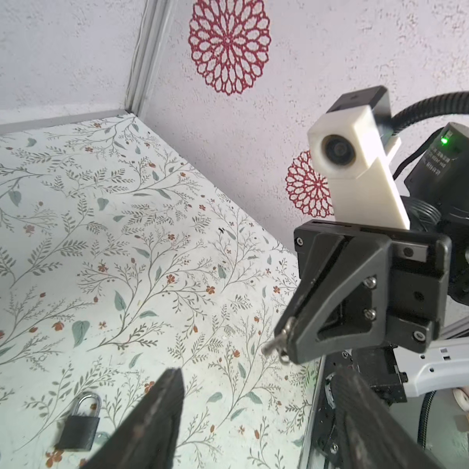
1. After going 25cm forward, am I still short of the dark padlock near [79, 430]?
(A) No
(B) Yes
A
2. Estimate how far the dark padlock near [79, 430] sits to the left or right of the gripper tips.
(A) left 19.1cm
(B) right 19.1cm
A
